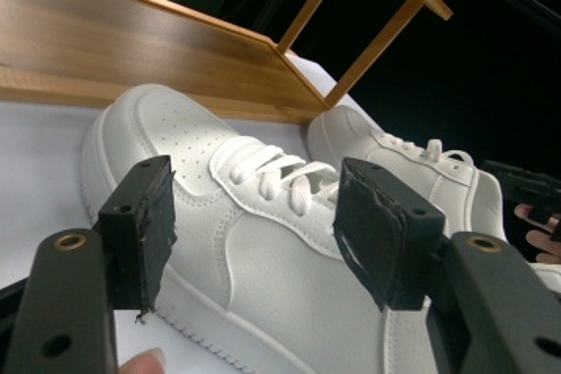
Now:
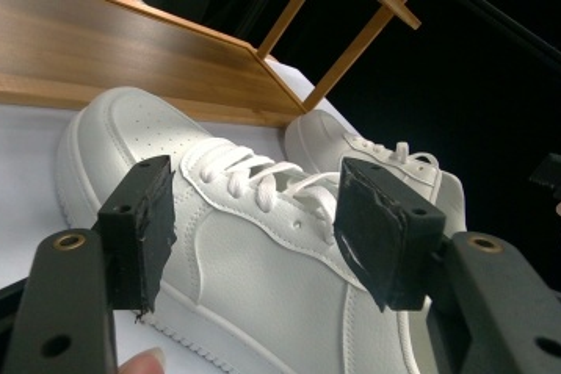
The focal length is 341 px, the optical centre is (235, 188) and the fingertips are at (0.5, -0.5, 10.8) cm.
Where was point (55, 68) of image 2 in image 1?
[79, 65]
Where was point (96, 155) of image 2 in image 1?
[122, 155]
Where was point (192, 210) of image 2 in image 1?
[222, 213]
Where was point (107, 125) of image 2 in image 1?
[133, 124]
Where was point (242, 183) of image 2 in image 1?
[274, 185]
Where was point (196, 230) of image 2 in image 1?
[226, 234]
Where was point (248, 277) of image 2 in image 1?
[280, 284]
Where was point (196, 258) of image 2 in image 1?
[227, 264]
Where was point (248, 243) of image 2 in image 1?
[281, 248]
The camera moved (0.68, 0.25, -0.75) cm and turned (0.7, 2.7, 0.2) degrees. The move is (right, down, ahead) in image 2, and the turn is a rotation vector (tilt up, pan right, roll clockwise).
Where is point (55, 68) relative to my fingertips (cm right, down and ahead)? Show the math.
In image 1: (79, 65)
Lens distortion: small
With the camera's turn undone = (79, 65) rotated by (-0.7, -2.7, -0.2) degrees = (59, 67)
Parallax in x = 59 - 55 = 4 px, too small to triangulate
Depth by eye ≈ 26.8 cm
Right of the camera = (x - centre x) × depth / focal length = (55 - 235) × 26.8 / 341 = -14.1 cm
Down from the camera = (y - centre y) × depth / focal length = (68 - 188) × 26.8 / 341 = -9.4 cm
Offset = (right, down, depth) - fingertips = (-14.1, -9.4, 26.8) - (0.5, -0.5, 10.8) = (-14.6, -8.9, 16.0) cm
Between the fingers? no
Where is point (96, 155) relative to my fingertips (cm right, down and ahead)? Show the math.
In image 1: (122, 155)
Lens distortion: small
With the camera's turn undone = (122, 155) rotated by (-0.7, -2.7, -0.2) degrees = (104, 159)
Parallax in x = 104 - 96 = 8 px, too small to triangulate
Depth by eye ≈ 18.0 cm
Right of the camera = (x - centre x) × depth / focal length = (96 - 235) × 18.0 / 341 = -7.3 cm
Down from the camera = (y - centre y) × depth / focal length = (155 - 188) × 18.0 / 341 = -1.7 cm
Offset = (right, down, depth) - fingertips = (-7.3, -1.7, 18.0) - (0.5, -0.5, 10.8) = (-7.8, -1.2, 7.2) cm
Between the fingers? no
